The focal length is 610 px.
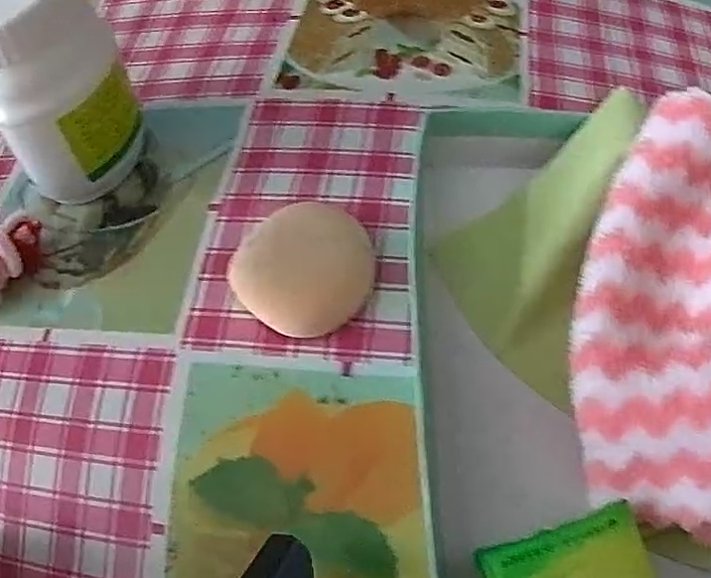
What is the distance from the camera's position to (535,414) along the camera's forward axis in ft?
0.613

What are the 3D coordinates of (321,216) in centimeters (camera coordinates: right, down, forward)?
(-1.3, -2.6, 21.6)

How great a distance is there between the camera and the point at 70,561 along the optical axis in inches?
7.05

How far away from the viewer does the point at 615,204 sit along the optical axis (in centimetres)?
17.7

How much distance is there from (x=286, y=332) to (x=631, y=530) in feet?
0.415

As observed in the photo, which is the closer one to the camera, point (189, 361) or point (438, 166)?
point (189, 361)

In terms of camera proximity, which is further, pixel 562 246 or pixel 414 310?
pixel 562 246

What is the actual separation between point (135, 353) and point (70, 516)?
0.062m

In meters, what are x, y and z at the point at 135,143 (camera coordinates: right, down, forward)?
(-0.097, -0.064, 0.248)

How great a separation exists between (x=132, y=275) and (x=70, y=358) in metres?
0.040

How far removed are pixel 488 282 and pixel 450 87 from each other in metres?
0.105

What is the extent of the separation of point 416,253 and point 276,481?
0.276 ft

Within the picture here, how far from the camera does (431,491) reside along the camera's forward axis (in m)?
0.157

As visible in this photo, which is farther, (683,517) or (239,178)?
(239,178)

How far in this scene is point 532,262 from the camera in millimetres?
203

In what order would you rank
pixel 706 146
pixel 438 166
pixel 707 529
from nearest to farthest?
pixel 707 529
pixel 706 146
pixel 438 166

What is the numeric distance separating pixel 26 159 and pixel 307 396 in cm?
15.1

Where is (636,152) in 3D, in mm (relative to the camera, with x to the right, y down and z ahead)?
(88, -47, 179)

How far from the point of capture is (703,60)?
0.911 feet

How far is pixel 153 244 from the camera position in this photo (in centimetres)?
23.6

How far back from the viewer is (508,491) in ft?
0.576

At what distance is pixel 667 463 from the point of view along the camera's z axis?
15.1cm

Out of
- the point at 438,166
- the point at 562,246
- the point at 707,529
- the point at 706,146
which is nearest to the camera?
the point at 707,529
